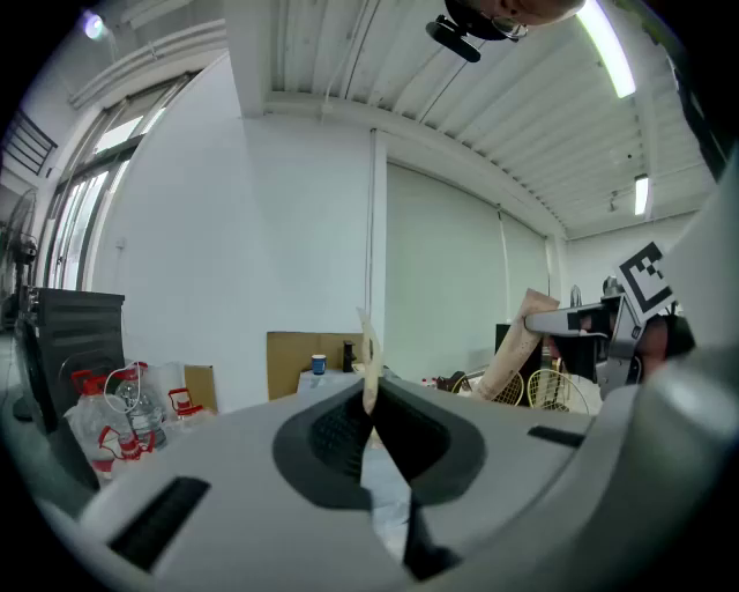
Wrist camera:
What's the camera's distance to pixel (x=476, y=293)?
a) 1623 millimeters b) 3195 millimeters
a) 1623 millimeters
What's the distance to pixel (x=221, y=335) from the camera position?
a) 817 millimeters b) 491 millimeters
a) 817 millimeters
closest to cam between pixel (x=209, y=274) and pixel (x=389, y=158)?
a) pixel (x=209, y=274) b) pixel (x=389, y=158)
a) pixel (x=209, y=274)
Which one's further back, pixel (x=211, y=253) or pixel (x=506, y=301)?
a) pixel (x=506, y=301) b) pixel (x=211, y=253)
a) pixel (x=506, y=301)
